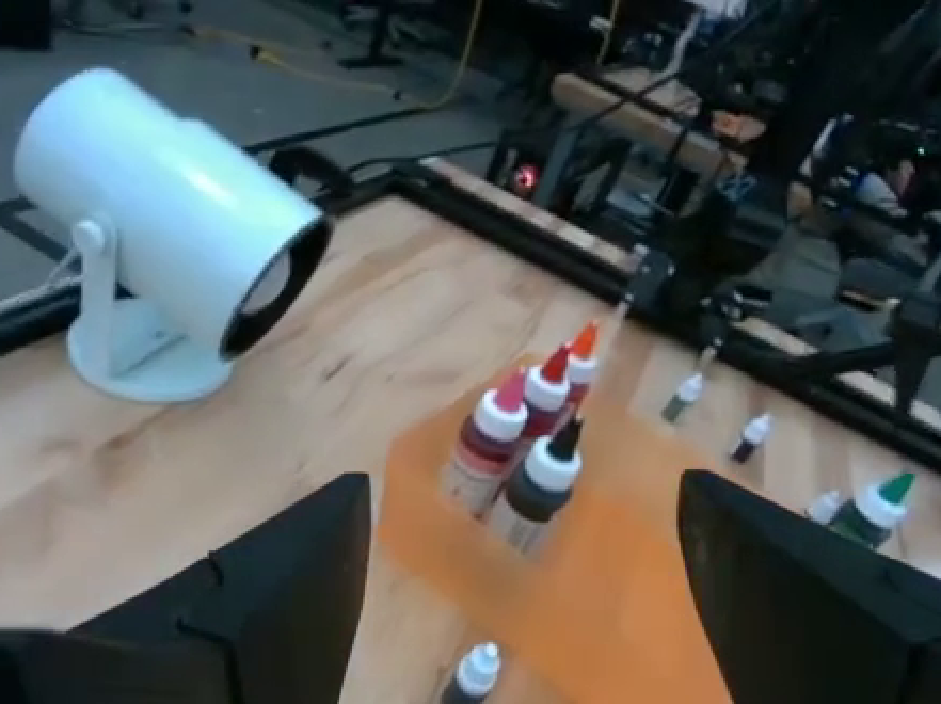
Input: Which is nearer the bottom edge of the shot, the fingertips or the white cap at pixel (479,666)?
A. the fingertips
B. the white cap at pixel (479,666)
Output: B.
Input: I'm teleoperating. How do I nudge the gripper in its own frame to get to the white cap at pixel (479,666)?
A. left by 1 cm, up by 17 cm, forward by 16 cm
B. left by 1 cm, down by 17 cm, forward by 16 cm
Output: B.
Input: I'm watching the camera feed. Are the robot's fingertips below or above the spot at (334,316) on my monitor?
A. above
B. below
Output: B.
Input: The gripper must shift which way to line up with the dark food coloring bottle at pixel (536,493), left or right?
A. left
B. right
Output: B.
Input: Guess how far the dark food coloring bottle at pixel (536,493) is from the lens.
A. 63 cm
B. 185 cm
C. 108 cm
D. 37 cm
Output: D.
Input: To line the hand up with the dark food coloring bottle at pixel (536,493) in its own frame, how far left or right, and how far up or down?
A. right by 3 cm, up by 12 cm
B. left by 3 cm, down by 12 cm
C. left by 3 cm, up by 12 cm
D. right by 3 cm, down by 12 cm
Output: D.
